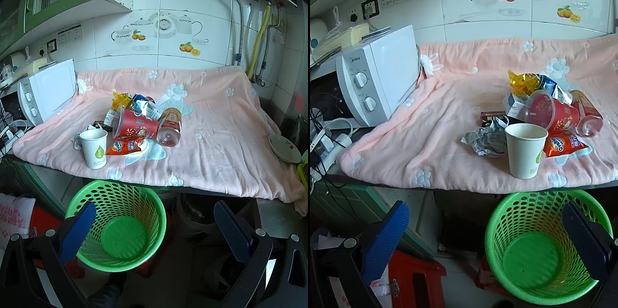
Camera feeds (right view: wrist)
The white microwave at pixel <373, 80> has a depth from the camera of 406 mm.
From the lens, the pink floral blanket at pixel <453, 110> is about 530 mm away.
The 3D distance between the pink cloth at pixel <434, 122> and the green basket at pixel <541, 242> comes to 482 mm.
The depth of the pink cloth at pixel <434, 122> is 498 mm.
